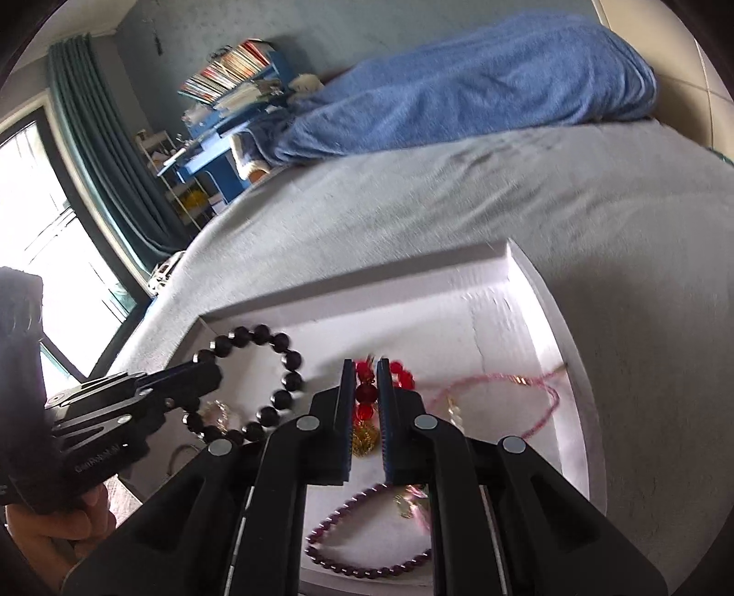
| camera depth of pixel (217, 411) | 193 millimetres |
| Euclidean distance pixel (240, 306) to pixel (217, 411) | 96 millimetres |
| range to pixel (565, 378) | 99 millimetres |
